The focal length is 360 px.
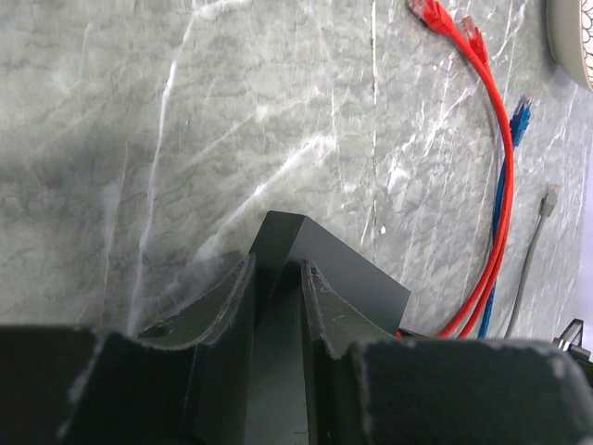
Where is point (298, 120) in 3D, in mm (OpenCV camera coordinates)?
(2, -50, 174)

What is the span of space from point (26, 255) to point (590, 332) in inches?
35.01

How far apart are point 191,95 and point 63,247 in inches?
2.77

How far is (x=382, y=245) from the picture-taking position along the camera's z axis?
23.0 cm

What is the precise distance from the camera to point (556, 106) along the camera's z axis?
44.4 cm

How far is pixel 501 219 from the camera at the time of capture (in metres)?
0.34

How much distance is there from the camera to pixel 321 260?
16.0cm

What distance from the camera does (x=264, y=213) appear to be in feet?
0.55

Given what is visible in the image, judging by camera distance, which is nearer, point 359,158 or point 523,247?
point 359,158

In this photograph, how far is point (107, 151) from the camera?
12.1 centimetres

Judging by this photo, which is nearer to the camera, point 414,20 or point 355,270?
point 355,270

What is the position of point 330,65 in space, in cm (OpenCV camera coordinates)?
(1.8, -8.1, 18.4)

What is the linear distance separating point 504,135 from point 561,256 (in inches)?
13.26

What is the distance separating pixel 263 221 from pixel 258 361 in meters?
0.06

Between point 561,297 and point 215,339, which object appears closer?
point 215,339

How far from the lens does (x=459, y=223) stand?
11.82 inches

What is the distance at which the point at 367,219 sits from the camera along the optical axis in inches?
8.55

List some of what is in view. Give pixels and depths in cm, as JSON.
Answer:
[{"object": "desk", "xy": [140, 121], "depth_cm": 12.7}]
